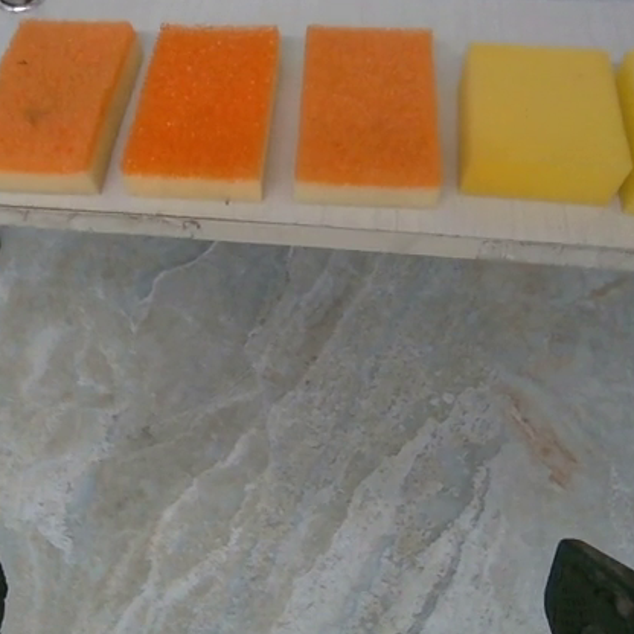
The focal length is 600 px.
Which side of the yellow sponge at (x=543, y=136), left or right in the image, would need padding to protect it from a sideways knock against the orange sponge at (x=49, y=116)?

left

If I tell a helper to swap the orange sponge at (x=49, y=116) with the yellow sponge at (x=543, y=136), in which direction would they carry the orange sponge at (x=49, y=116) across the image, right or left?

right

